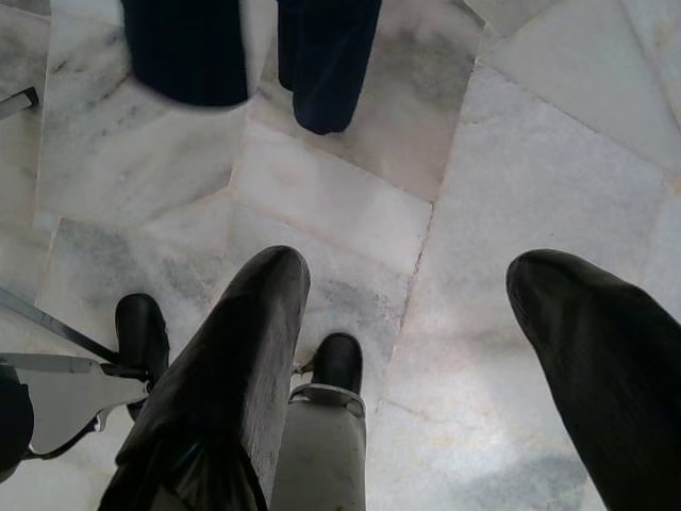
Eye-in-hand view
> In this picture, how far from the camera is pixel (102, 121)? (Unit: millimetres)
Roughly 646 millimetres from the viewpoint.
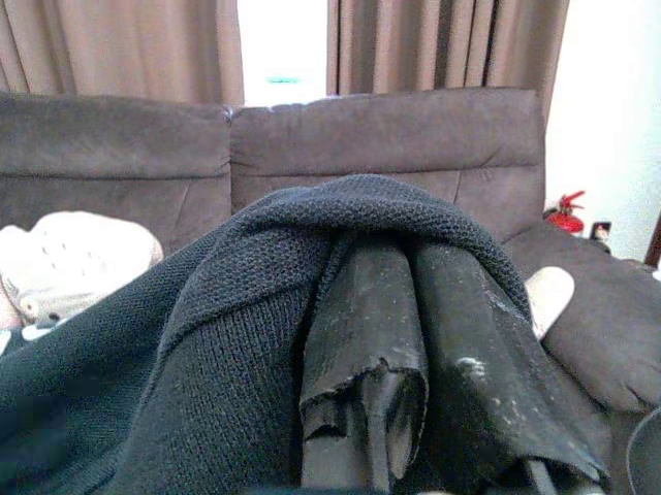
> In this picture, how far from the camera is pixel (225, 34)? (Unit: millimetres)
Roughly 1179 millimetres from the viewpoint.
